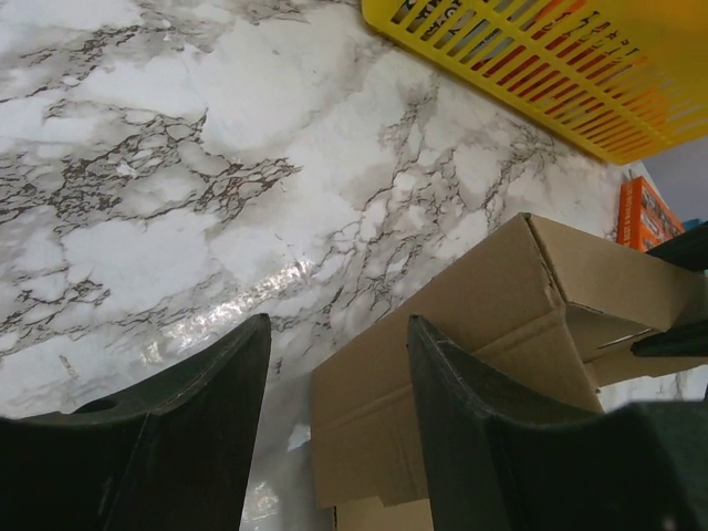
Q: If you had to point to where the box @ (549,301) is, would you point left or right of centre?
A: Right.
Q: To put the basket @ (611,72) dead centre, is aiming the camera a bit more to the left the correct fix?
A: No.
